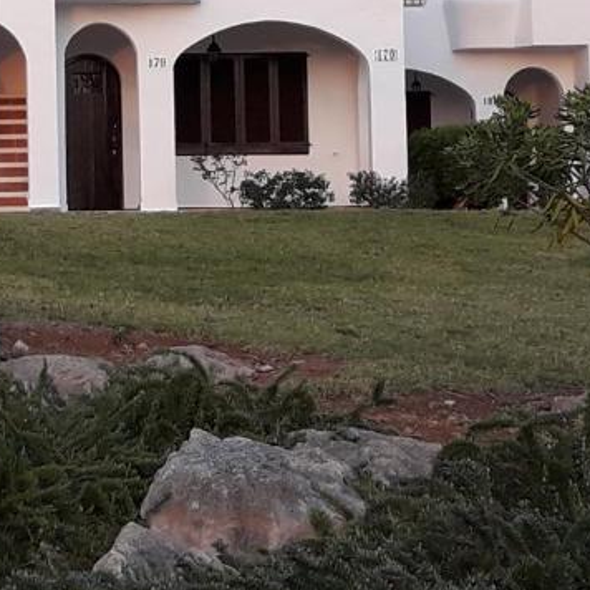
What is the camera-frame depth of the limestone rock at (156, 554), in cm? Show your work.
Edges: (94, 565), (221, 565)
True size across the line of sight: about 37.5 cm
Size in pixels = 221 - 94 = 127 px
Focal length: about 1870 px
Depth = focal length * true size / size in pixels = 1870 * 37.5 / 127 = 552.2 cm
